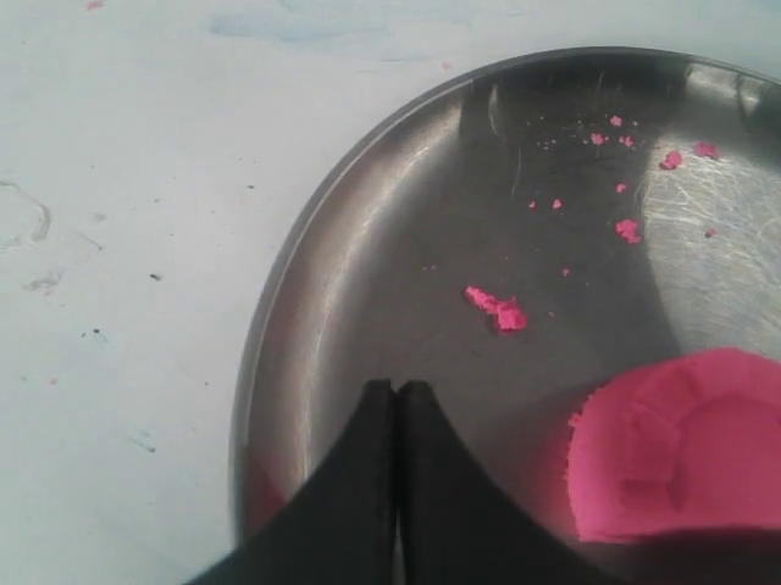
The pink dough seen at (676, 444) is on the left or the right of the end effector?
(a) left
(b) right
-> (b) right
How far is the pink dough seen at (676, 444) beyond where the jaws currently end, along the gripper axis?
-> 0.9 cm
